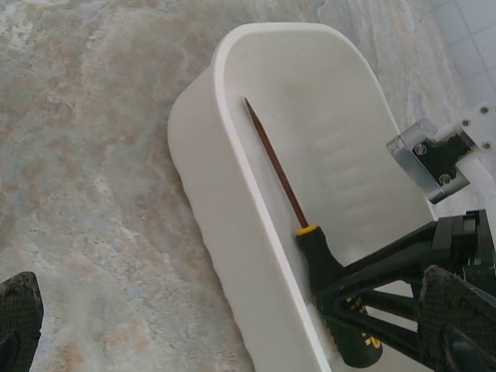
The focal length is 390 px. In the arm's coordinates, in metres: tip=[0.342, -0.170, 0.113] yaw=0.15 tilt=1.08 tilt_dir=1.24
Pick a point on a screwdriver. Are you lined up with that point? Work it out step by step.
Screwdriver: at (360, 350)
Where the gripper would land, going straight down: (70, 310)
Offset right in the picture: about 0.173 m
Offset up in the picture: about -0.021 m
Picture right, in the arm's axes = (cos(yaw), sin(yaw)) = (cos(0.15), sin(0.15)) = (0.989, 0.149)
Picture up, in the arm's axes = (-sin(yaw), cos(yaw)) = (-0.149, 0.989)
Move = offset right * picture right + offset up * picture up = 0.173 * (0.989, 0.149) + (-0.021) * (-0.149, 0.989) = (0.174, 0.005) m
Goal = tip + move = (0.342, -0.170) + (0.174, 0.005) = (0.516, -0.165) m
Length of the move = sqrt(0.174^2 + 0.005^2) = 0.174 m
Lined up (within 0.02 m)? 0.174 >= 0.02, so no
